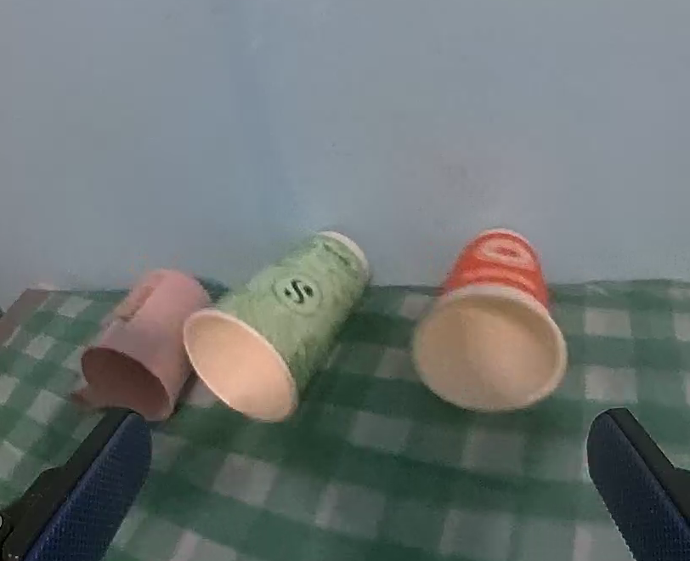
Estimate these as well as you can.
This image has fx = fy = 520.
Input: Distance between the spot at pixel (x=346, y=138) and the spot at pixel (x=427, y=214) please
(in centimeters)
Output: ~8.0 cm
Input: depth from camera for the spot at pixel (x=427, y=214)
(in centimeters)
Output: ~37.2 cm
Input: the depth at the spot at pixel (x=100, y=203)? (in centimeters)
Output: ~45.1 cm
Input: Measure the spot at pixel (x=100, y=203) to the spot at pixel (x=210, y=250), straight line. (in centimeters)
Output: ~12.0 cm
Input: Using depth, how far is the spot at pixel (x=646, y=188) from the spot at pixel (x=506, y=519)? (in centimeters)
Output: ~23.3 cm
